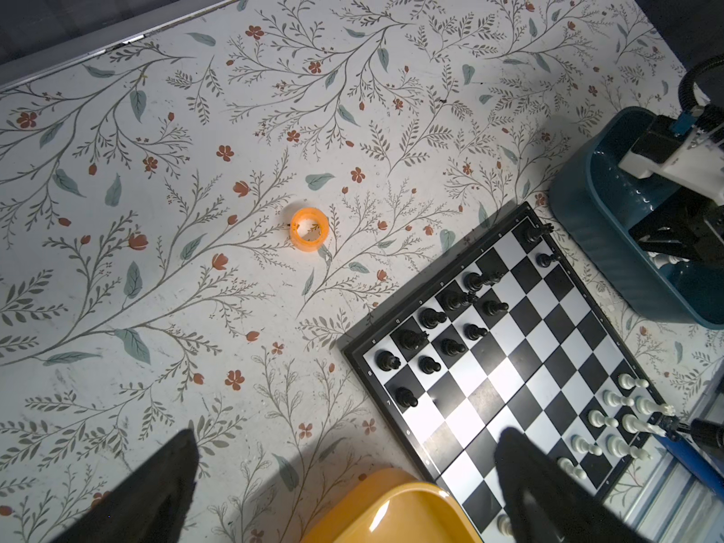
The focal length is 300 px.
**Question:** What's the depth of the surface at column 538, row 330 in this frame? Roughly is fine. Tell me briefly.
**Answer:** About 35 centimeters from the camera.

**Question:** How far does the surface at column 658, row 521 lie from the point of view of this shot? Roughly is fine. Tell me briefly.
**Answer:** About 37 centimeters.

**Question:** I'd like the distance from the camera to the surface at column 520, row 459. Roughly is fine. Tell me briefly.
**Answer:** I'd estimate 8 centimeters.

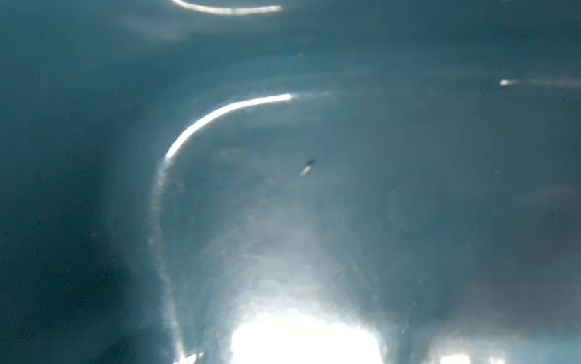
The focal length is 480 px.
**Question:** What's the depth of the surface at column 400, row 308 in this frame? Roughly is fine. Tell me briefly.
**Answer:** About 11 centimeters from the camera.

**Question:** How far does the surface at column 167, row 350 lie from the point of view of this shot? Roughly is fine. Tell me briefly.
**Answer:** About 13 centimeters.

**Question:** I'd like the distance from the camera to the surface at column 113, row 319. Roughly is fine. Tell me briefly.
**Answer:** I'd estimate 12 centimeters.

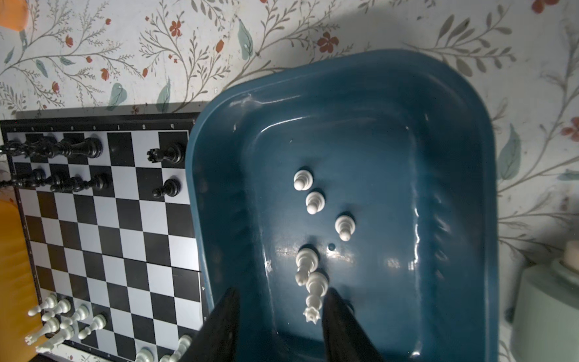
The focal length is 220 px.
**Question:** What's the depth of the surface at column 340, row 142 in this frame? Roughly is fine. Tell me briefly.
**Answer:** About 17 centimeters from the camera.

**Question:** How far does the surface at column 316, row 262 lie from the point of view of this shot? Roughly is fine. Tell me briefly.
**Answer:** About 19 centimeters.

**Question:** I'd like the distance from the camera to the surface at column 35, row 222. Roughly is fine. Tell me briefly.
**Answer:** I'd estimate 27 centimeters.

